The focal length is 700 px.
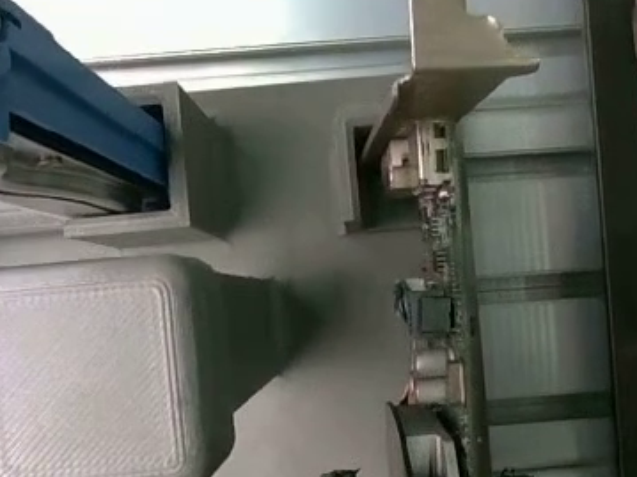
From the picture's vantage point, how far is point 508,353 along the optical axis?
0.721ft

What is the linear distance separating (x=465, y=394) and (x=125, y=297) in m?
0.082

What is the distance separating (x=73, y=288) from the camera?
8.3 cm

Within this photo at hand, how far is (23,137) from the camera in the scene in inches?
4.78

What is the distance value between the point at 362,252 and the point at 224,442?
0.135m

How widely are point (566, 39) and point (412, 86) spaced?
0.445ft

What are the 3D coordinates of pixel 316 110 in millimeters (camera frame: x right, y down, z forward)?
(0, -40, 225)

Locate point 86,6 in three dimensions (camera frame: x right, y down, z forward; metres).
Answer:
(-0.075, -0.075, 0.240)

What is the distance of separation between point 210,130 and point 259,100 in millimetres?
23

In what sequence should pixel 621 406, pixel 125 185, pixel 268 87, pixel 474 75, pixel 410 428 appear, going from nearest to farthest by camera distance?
pixel 474 75 → pixel 410 428 → pixel 125 185 → pixel 621 406 → pixel 268 87

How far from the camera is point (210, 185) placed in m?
0.207

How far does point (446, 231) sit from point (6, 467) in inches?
3.88

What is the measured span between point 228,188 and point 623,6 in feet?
0.432

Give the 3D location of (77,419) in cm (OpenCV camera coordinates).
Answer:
(-2.8, 2.1, 8.2)

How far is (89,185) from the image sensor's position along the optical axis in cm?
15.9

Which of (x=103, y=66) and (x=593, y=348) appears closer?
(x=593, y=348)

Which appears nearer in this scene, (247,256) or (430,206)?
(430,206)

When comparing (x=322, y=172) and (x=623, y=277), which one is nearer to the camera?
(x=623, y=277)

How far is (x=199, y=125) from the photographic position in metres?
0.202

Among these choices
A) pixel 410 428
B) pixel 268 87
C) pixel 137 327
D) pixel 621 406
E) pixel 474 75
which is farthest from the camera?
pixel 268 87

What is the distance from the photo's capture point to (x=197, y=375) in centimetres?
8.4

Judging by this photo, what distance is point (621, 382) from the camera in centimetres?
20.1

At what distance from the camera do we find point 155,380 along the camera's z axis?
81mm
